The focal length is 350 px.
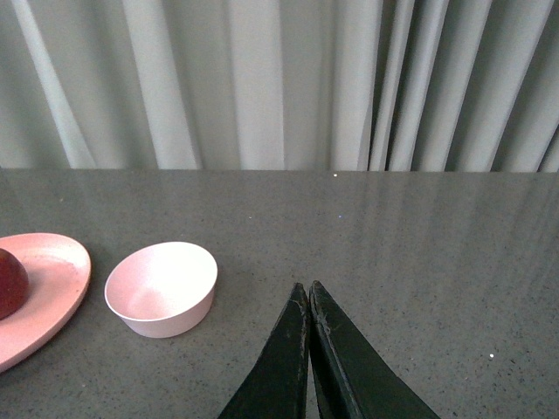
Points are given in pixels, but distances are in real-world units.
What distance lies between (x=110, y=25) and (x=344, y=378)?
69.7cm

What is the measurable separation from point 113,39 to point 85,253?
390mm

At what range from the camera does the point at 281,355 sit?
7.0cm

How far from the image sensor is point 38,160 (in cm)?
73.8

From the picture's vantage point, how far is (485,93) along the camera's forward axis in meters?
0.602

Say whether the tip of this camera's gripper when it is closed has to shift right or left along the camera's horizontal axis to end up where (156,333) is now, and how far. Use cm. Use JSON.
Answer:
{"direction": "left", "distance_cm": 13.3}

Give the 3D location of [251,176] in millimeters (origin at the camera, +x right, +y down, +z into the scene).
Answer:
(-56, -73, 684)

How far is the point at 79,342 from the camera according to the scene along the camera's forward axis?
0.360 m

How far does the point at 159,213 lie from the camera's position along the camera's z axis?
570 millimetres

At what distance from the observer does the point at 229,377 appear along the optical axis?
32.7 centimetres

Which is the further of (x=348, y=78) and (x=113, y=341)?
(x=348, y=78)

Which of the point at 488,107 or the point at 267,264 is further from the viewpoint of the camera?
the point at 488,107

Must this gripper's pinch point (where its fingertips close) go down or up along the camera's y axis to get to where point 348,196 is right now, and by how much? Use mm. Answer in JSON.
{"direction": "up", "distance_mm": 53}

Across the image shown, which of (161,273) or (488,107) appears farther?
(488,107)

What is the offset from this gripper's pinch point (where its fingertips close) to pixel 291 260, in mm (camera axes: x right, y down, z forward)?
(8, 40, 368)

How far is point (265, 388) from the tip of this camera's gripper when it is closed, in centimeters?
4.1

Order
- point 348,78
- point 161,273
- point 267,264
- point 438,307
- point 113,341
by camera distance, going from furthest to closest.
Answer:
point 348,78
point 267,264
point 161,273
point 438,307
point 113,341

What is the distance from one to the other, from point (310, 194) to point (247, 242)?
177mm

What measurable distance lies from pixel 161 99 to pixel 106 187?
19.1 centimetres

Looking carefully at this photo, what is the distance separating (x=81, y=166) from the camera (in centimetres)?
71.7

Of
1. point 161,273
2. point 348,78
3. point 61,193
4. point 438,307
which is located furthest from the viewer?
point 61,193

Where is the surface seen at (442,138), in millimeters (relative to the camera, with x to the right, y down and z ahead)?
(303, -141, 645)

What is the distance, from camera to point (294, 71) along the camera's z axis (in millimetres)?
592

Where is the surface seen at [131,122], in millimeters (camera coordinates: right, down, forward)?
(-296, -182, 691)

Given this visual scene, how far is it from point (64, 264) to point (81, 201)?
184mm

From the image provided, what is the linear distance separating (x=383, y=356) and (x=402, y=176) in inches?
16.77

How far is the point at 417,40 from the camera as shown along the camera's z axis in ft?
1.788
